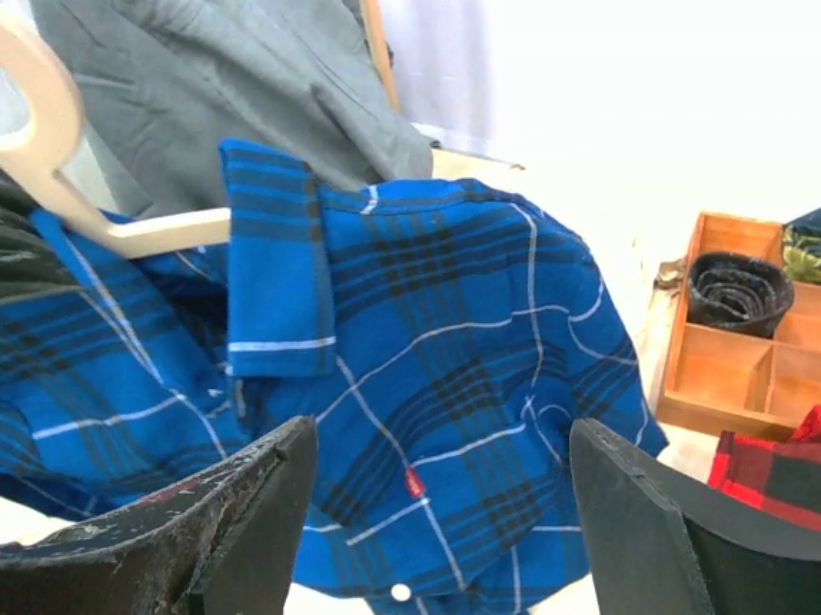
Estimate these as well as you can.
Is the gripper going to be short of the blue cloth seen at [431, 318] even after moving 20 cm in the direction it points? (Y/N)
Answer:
N
